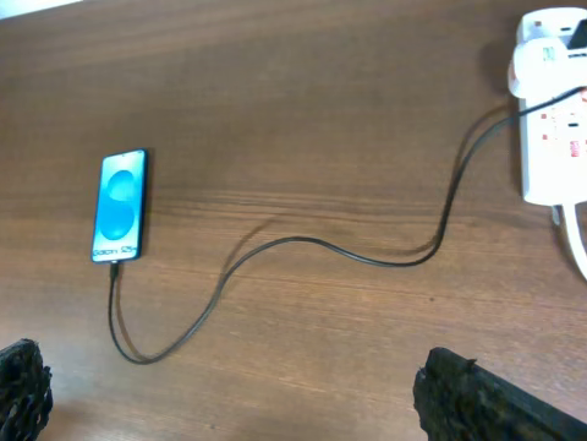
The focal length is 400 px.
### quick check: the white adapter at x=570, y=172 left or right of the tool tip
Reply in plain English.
In the photo, the white adapter at x=570, y=172 is found to the right of the gripper.

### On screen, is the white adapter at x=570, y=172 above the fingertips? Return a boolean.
True.

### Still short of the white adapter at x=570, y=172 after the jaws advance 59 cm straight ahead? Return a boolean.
False

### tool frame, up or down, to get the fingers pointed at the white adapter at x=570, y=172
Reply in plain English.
In gripper coordinates, the vertical direction toward the white adapter at x=570, y=172 is down.

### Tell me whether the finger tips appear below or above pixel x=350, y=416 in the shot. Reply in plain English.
The finger tips appear above pixel x=350, y=416 in the shot.

